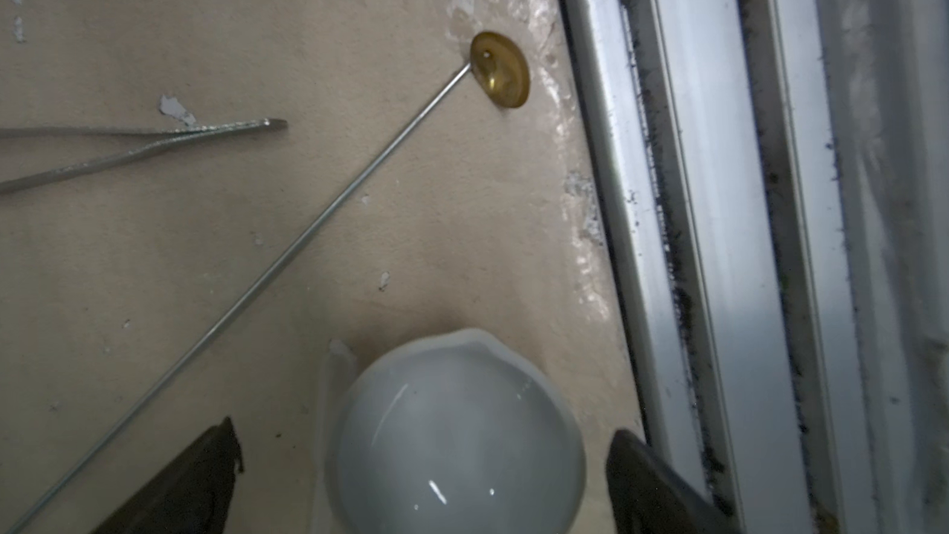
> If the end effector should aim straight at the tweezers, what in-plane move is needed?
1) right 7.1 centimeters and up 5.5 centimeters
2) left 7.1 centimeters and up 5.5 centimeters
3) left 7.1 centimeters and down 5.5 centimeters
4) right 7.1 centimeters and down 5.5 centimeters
2
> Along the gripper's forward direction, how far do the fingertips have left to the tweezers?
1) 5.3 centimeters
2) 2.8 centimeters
1
